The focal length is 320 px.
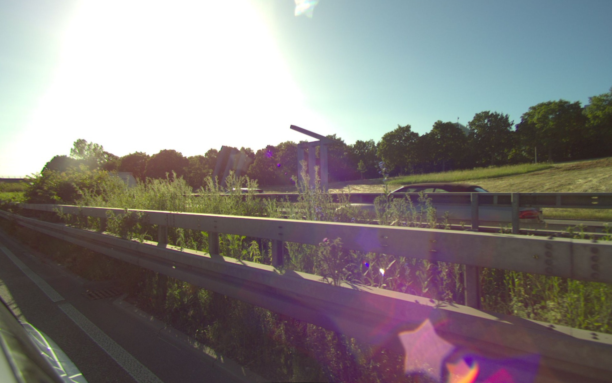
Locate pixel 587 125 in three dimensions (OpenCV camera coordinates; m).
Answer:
(49.96, -11.06, 55.48)

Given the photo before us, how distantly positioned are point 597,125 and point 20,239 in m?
75.0

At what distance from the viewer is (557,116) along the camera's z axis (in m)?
61.7

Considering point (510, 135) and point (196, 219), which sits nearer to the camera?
point (196, 219)

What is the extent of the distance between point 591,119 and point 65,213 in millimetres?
75140

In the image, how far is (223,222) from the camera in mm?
5481

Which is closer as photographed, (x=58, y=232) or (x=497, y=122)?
(x=58, y=232)

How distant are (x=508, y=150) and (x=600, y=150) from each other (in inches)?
894

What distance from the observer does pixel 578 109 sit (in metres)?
61.8

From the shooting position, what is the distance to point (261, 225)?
5.50 meters

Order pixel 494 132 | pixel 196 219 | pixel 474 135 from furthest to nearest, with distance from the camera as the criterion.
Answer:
1. pixel 474 135
2. pixel 494 132
3. pixel 196 219

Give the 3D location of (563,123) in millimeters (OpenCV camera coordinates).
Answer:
(50112, -12357, 60697)

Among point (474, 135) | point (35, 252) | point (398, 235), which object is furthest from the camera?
point (474, 135)

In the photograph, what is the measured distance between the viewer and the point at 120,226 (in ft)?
19.8

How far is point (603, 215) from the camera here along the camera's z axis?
474 cm

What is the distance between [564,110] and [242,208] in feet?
257

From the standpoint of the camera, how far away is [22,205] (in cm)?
1182

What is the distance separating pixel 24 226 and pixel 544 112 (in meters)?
79.2

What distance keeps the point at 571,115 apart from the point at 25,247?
263 feet

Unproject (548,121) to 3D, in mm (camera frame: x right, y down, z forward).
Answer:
(48731, -13192, 62803)

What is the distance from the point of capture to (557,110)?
6265cm

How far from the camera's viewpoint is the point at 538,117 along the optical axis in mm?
63014

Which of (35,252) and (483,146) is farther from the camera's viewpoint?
(483,146)
